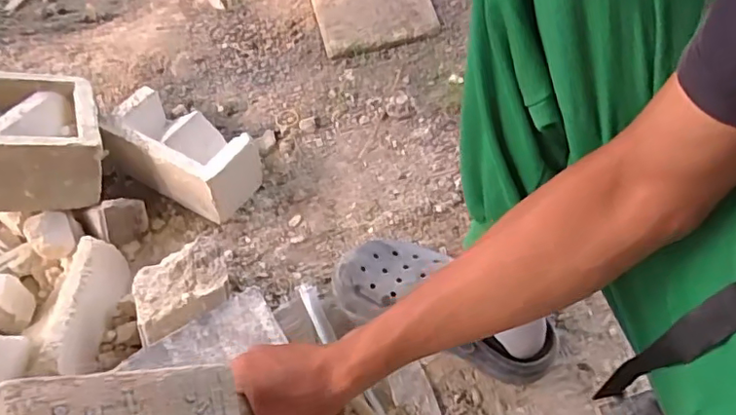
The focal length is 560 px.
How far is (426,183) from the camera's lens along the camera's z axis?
81.8 centimetres

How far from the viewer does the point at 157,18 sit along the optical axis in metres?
1.07

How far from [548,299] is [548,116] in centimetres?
13.3

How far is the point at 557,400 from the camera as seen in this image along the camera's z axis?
25.61 inches

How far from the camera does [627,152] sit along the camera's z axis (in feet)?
1.14

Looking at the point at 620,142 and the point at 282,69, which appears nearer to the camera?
the point at 620,142

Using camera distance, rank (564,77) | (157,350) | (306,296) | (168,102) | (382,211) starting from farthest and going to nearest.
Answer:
(168,102)
(382,211)
(306,296)
(157,350)
(564,77)

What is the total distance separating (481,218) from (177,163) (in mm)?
411

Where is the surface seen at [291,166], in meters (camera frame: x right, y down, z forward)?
(-0.116, -0.063, 0.847)

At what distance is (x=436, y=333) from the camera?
396 mm

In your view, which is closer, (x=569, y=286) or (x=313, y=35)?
(x=569, y=286)

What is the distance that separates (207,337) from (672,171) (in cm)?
48.7

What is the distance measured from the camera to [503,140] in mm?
442

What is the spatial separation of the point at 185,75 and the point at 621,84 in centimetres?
75.5

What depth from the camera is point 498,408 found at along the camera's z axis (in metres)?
0.64

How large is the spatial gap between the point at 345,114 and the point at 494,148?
0.48 m

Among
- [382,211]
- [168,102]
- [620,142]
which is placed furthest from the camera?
[168,102]

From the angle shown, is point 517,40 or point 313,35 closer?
point 517,40

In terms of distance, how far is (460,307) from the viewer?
1.283 feet

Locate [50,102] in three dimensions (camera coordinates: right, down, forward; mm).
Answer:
(-438, -144, 769)

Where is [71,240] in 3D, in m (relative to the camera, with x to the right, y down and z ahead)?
(-0.379, 0.042, 0.715)

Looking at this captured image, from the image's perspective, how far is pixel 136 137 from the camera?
76.1cm

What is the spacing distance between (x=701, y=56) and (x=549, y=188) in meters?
0.12
